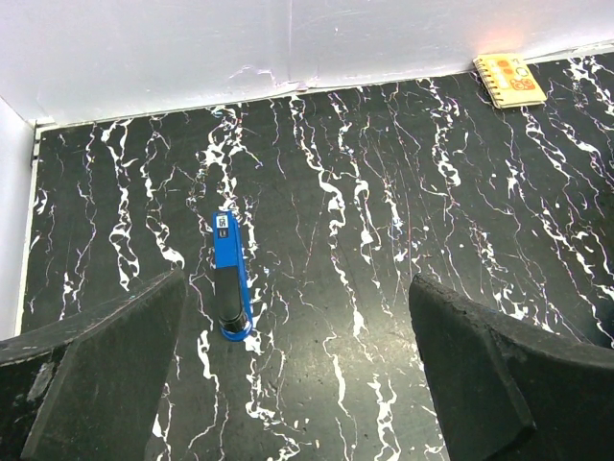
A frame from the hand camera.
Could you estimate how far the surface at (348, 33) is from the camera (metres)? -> 0.522 m
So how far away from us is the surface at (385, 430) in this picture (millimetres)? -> 389 mm
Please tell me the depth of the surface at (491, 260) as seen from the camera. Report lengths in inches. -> 18.5 in
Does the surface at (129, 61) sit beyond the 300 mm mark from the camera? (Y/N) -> Y
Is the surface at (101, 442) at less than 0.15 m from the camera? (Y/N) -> Y
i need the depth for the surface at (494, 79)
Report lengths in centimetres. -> 58.6 cm
